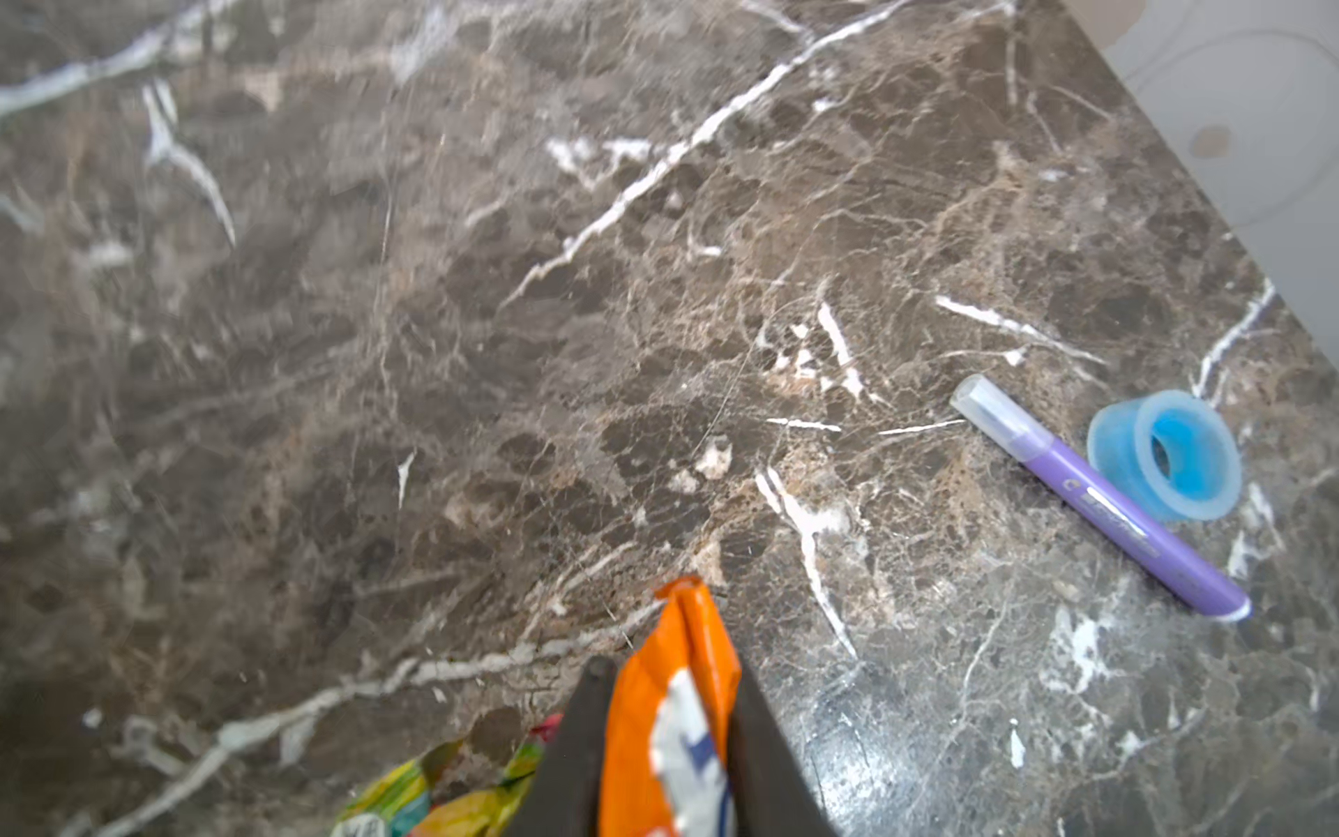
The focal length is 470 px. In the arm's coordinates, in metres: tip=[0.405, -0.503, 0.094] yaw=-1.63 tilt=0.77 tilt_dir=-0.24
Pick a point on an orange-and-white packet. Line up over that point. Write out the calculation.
Orange-and-white packet: at (688, 638)
Spot straight below the gripper: (664, 681)
Error right in the picture ≈ 0.002 m
Error up in the picture ≈ 0.009 m
Picture right, in the arm's axes = (cos(yaw), sin(yaw)) = (cos(-1.63), sin(-1.63)) = (-0.059, -0.998)
Picture up, in the arm's axes = (-sin(yaw), cos(yaw)) = (0.998, -0.059)
Move = error right × picture right + error up × picture up = 0.002 × (-0.059, -0.998) + 0.009 × (0.998, -0.059) = (0.009, -0.003) m
New position = tip + move = (0.405, -0.503) + (0.009, -0.003) = (0.414, -0.506) m
Distance to move = √(0.009² + (-0.003)²) = 0.009 m
Lined up to begin with (within 0.02 m)? 0.009 < 0.02, so yes
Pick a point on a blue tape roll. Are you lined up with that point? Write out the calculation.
Blue tape roll: at (1116, 457)
Spot straight below the gripper: (664, 681)
Error right in the picture ≈ 0.197 m
Error up in the picture ≈ 0.059 m
Picture right, in the arm's axes = (cos(yaw), sin(yaw)) = (cos(-1.63), sin(-1.63)) = (-0.059, -0.998)
Picture up, in the arm's axes = (-sin(yaw), cos(yaw)) = (0.998, -0.059)
Move = error right × picture right + error up × picture up = 0.197 × (-0.059, -0.998) + 0.059 × (0.998, -0.059) = (0.047, -0.200) m
New position = tip + move = (0.405, -0.503) + (0.047, -0.200) = (0.452, -0.703) m
Distance to move = √(0.047² + (-0.200)²) = 0.205 m
Lined up (within 0.02 m)? 0.205 ≥ 0.02, so no
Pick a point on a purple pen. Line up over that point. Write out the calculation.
Purple pen: at (1109, 500)
Spot straight below the gripper: (664, 681)
Error right in the picture ≈ 0.185 m
Error up in the picture ≈ 0.042 m
Picture right, in the arm's axes = (cos(yaw), sin(yaw)) = (cos(-1.63), sin(-1.63)) = (-0.059, -0.998)
Picture up, in the arm's axes = (-sin(yaw), cos(yaw)) = (0.998, -0.059)
Move = error right × picture right + error up × picture up = 0.185 × (-0.059, -0.998) + 0.042 × (0.998, -0.059) = (0.031, -0.187) m
New position = tip + move = (0.405, -0.503) + (0.031, -0.187) = (0.436, -0.690) m
Distance to move = √(0.031² + (-0.187)²) = 0.190 m
Lined up to begin with (within 0.02 m)? 0.190 ≥ 0.02, so no
